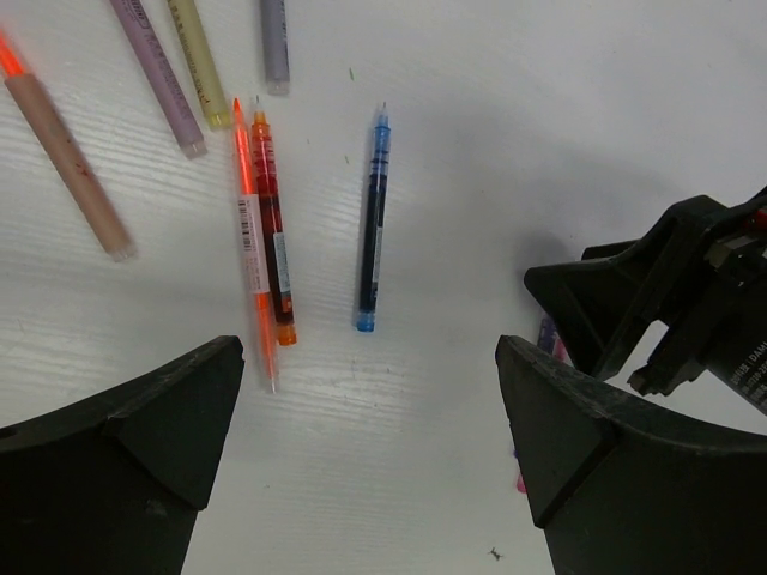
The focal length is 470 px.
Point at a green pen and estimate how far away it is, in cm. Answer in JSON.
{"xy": [182, 18], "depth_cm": 20.1}
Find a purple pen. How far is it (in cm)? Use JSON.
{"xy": [145, 38], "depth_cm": 19.5}
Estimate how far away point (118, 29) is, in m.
0.198
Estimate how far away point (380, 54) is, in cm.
24.4
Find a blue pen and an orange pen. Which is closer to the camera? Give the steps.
Blue pen: pixel (379, 164), depth ~ 24.7 cm
Orange pen: pixel (248, 209), depth ~ 22.3 cm
Comparison: 22.3 < 24.7
Closer to the camera: orange pen
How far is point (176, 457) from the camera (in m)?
0.106
